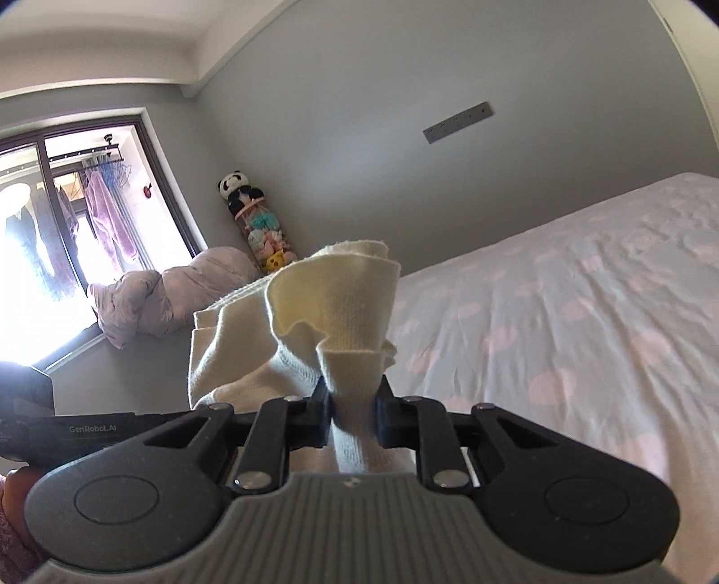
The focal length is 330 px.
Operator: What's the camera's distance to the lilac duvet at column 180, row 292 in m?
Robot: 1.67
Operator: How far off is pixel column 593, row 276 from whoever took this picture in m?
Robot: 0.53
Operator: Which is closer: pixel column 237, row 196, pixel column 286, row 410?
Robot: pixel column 286, row 410
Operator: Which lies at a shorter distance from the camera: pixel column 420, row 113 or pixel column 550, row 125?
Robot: pixel column 550, row 125
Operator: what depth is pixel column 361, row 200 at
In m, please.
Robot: 2.08
